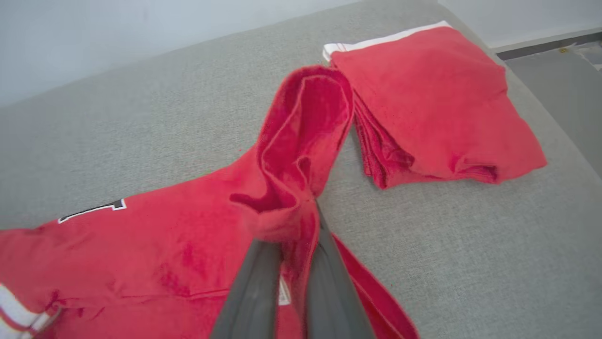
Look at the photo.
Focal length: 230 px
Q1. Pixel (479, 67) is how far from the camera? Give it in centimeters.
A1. 19.4

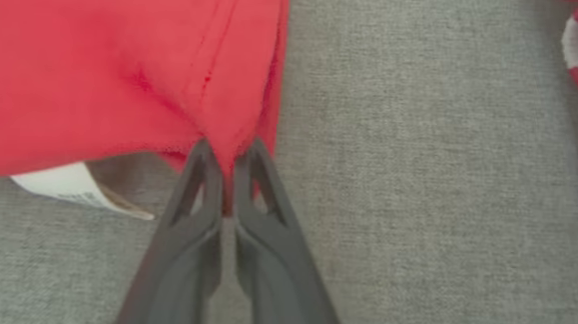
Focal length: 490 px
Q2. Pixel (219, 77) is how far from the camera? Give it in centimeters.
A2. 14.3

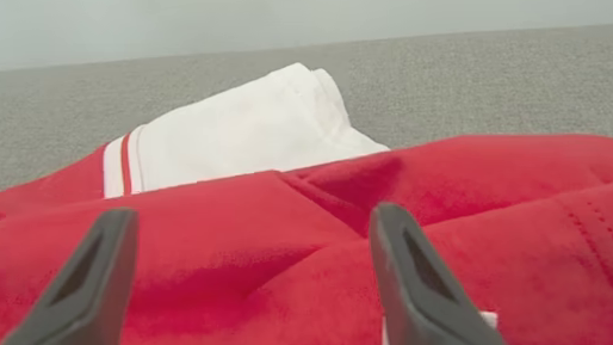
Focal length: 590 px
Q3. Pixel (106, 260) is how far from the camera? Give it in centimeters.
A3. 9.3

